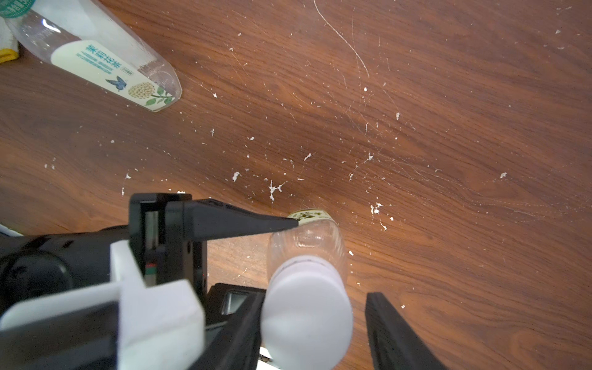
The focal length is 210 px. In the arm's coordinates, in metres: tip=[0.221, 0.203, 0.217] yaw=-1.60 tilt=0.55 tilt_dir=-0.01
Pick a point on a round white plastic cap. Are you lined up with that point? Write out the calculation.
Round white plastic cap: pixel (307, 320)
Spot straight below the gripper: (307, 304)
Offset right in the image ≈ 0.000 m
Offset up in the image ≈ -0.002 m
Image right, in the arm's axes = (cos(yaw), sin(yaw)) = (cos(-1.60), sin(-1.60)) = (-0.029, -1.000)
Image up, in the arm's axes = (-sin(yaw), cos(yaw)) = (1.000, -0.029)
Move = offset right · image right + offset up · image up = 0.000 · (-0.029, -1.000) + (-0.002) · (1.000, -0.029) = (-0.002, 0.000) m
Goal = tip + move = (0.221, 0.203) + (-0.002, 0.000) = (0.219, 0.203) m
Length of the move = √((-0.002)² + 0.000²) = 0.002 m
Lined up (within 0.02 m)? 0.002 < 0.02, so yes
